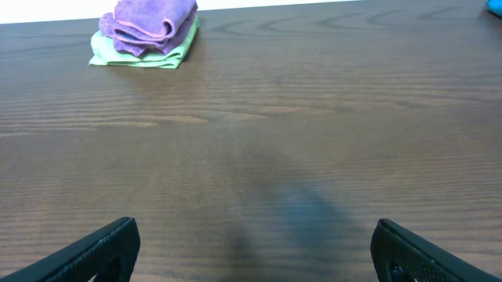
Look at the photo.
<question>Which side of the image, left or right, is farther from the green cloth at x=107, y=56?
A: left B: right</question>
<answer>B</answer>
<question>Would the right arm have the shorter reach to the purple cloth at x=155, y=16, if arms stood at the photo's left and right edges?
A: yes B: no</question>
<answer>B</answer>
